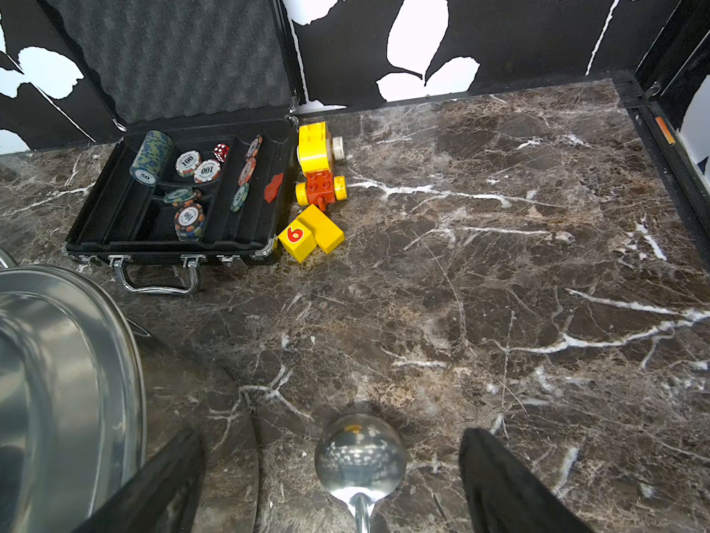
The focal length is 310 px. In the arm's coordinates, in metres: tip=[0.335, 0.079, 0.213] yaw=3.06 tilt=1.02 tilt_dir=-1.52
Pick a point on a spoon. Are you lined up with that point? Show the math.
Spoon: at (362, 453)
Spot straight below the gripper: (378, 453)
Offset right in the picture ~ -0.012 m
Offset up in the picture ~ 0.001 m
Picture right, in the arm's axes = (cos(yaw), sin(yaw)) = (cos(3.06), sin(3.06)) = (-0.997, 0.082)
Picture up, in the arm's axes = (-sin(yaw), cos(yaw)) = (-0.082, -0.997)
Move = offset right * picture right + offset up * picture up = -0.012 * (-0.997, 0.082) + 0.001 * (-0.082, -0.997) = (0.012, -0.002) m
Goal = tip + move = (0.335, 0.079) + (0.012, -0.002) = (0.347, 0.077) m
Length of the move = sqrt(0.012**2 + (-0.002)**2) = 0.012 m
Lined up (within 0.02 m)? 0.012 < 0.02, so yes
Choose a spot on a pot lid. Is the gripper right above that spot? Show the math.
Pot lid: at (16, 392)
Spot straight below the gripper: (378, 453)
Offset right in the picture ~ -0.161 m
Offset up in the picture ~ 0.021 m
Picture right, in the arm's axes = (cos(yaw), sin(yaw)) = (cos(3.06), sin(3.06)) = (-0.997, 0.082)
Picture up, in the arm's axes = (-sin(yaw), cos(yaw)) = (-0.082, -0.997)
Move = offset right * picture right + offset up * picture up = -0.161 * (-0.997, 0.082) + 0.021 * (-0.082, -0.997) = (0.159, -0.034) m
Goal = tip + move = (0.335, 0.079) + (0.159, -0.034) = (0.494, 0.045) m
Length of the move = sqrt(0.159**2 + (-0.034)**2) = 0.163 m
Lined up (within 0.02 m)? 0.163 >= 0.02, so no
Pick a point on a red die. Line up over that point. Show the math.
Red die: at (223, 149)
Spot straight below the gripper: (378, 453)
Offset right in the picture ~ -0.190 m
Offset up in the picture ~ 0.347 m
Picture right, in the arm's axes = (cos(yaw), sin(yaw)) = (cos(3.06), sin(3.06)) = (-0.997, 0.082)
Picture up, in the arm's axes = (-sin(yaw), cos(yaw)) = (-0.082, -0.997)
Move = offset right * picture right + offset up * picture up = -0.190 * (-0.997, 0.082) + 0.347 * (-0.082, -0.997) = (0.161, -0.362) m
Goal = tip + move = (0.335, 0.079) + (0.161, -0.362) = (0.496, -0.283) m
Length of the move = sqrt(0.161**2 + (-0.362)**2) = 0.396 m
Lined up before the move (within 0.02 m)? 0.396 >= 0.02, so no
